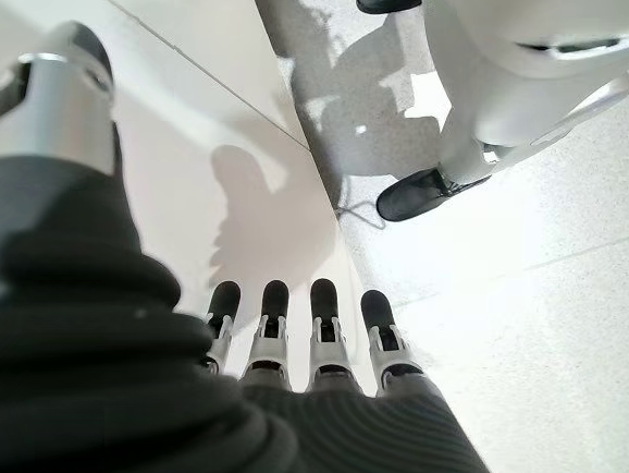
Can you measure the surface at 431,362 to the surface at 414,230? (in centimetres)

About 21.5 centimetres apart.

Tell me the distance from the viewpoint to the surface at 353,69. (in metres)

Close to 0.601 metres.

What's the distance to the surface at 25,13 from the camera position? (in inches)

4.5 inches or so.

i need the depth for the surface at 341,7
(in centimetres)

60.4 centimetres from the camera.

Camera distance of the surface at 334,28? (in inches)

I'd estimate 23.9 inches.

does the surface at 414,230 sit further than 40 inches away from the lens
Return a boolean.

false

